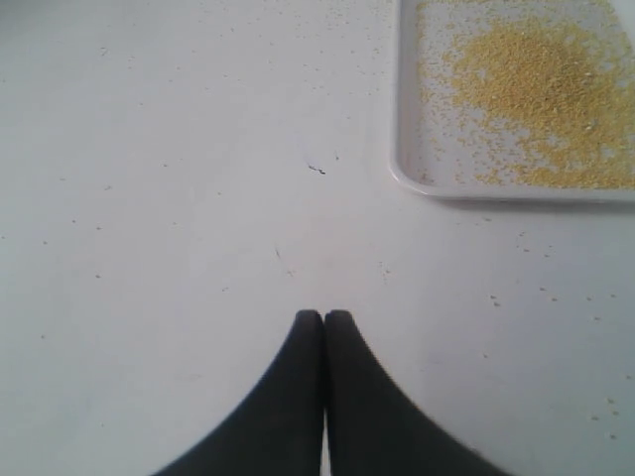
Question: The spot at pixel [422, 374] or the tray at [407, 176]: which one is farther away from the camera?
Answer: the tray at [407, 176]

Question: The spot at pixel [491, 129] or the spot at pixel [407, 265]: which one is farther away from the camera?
Answer: the spot at pixel [491, 129]

Question: The spot at pixel [628, 289] or the spot at pixel [130, 230]: which one is farther away from the camera?
Answer: the spot at pixel [130, 230]

Question: From this vantage point, how far off is the spot at pixel [475, 394]? [cm]
Answer: ~22.0 centimetres

Question: depth of the spot at pixel [83, 432]
[cm]
Answer: ~22.6 centimetres

Question: What is the distance between the spot at pixel [628, 289] and the tray at [407, 176], measured point to point? [cm]
Answer: ~13.1 centimetres

